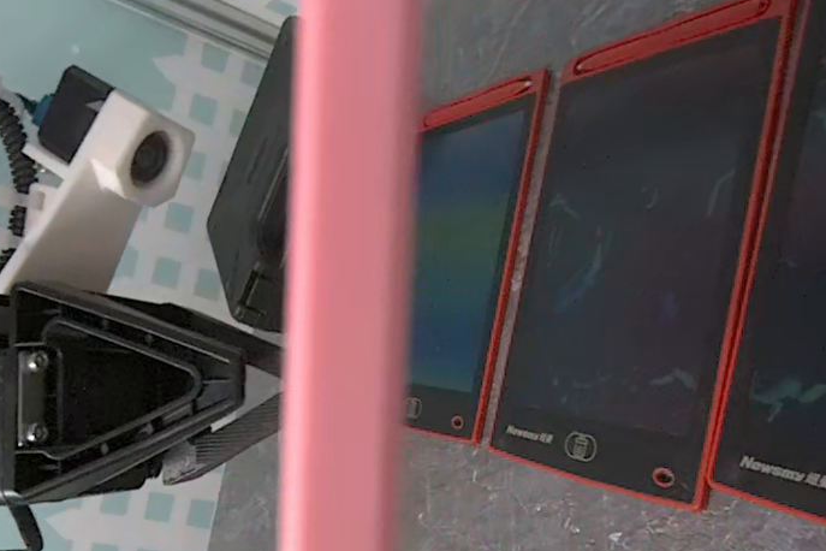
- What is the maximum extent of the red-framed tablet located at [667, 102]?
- around 22.5 centimeters
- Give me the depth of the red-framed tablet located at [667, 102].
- around 40.8 centimeters
